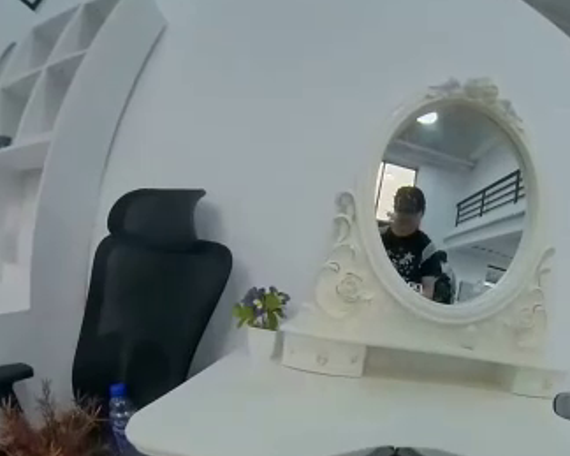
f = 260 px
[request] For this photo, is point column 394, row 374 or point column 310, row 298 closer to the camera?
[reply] point column 394, row 374
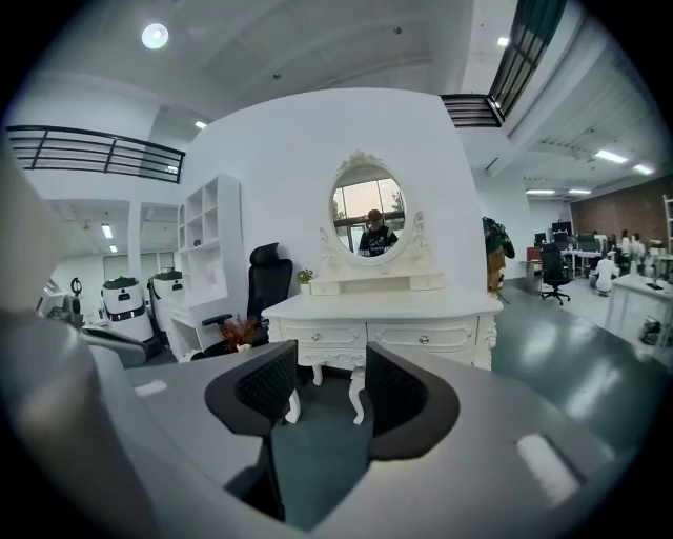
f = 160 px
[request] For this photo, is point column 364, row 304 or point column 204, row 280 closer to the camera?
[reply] point column 364, row 304
